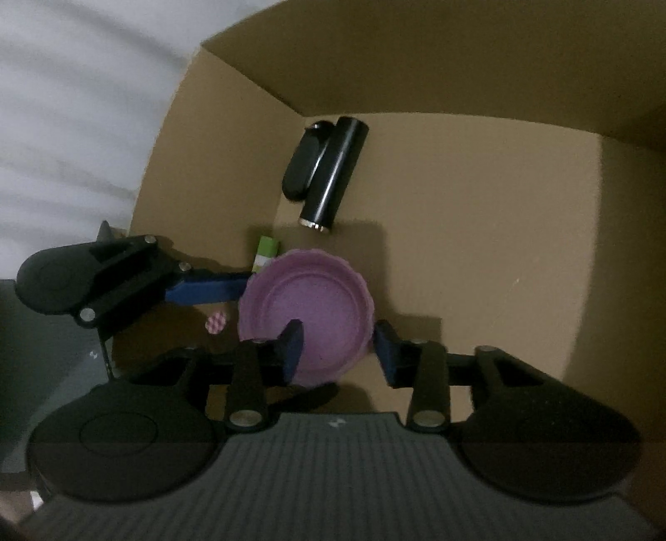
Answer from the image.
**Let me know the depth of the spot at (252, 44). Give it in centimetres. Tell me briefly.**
Looks like 14.4 cm.

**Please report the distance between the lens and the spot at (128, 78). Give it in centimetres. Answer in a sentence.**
The depth is 70.1 cm.

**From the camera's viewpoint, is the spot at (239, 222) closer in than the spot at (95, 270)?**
No.

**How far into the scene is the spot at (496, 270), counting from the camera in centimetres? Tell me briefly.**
Approximately 16.2 cm.

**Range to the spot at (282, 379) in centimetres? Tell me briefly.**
About 9.3 cm.

